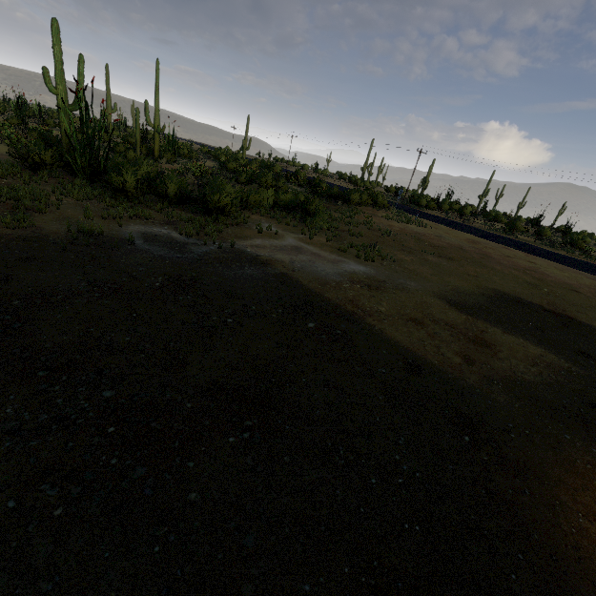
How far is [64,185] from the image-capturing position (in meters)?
15.5

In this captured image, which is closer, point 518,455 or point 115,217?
point 518,455

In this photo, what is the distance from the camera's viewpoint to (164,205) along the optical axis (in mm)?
16218

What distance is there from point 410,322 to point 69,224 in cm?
1168

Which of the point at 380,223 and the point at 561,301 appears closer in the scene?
the point at 561,301

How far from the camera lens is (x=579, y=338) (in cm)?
1064

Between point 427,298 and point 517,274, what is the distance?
434 inches

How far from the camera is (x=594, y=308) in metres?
14.5

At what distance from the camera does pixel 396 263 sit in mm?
15263

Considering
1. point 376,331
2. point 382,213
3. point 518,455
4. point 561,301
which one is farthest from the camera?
point 382,213

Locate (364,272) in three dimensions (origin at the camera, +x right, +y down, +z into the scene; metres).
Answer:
(2.82, -1.09, 12.82)

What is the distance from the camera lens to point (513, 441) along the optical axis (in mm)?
5246

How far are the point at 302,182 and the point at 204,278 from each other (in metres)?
34.3

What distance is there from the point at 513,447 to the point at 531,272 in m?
18.6

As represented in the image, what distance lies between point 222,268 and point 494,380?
826 centimetres

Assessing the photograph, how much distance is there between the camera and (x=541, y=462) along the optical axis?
495cm

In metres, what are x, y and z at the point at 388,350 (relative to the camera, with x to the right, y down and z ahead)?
(2.21, 1.27, 7.40)

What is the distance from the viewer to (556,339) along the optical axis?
10.2 metres

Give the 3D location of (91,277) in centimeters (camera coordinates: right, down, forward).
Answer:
(-520, -53, 772)

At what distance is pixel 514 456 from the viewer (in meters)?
4.96

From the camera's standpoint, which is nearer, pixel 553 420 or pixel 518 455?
pixel 518 455

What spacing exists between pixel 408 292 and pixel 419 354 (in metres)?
4.34

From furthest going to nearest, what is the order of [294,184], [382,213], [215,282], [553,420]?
1. [294,184]
2. [382,213]
3. [215,282]
4. [553,420]
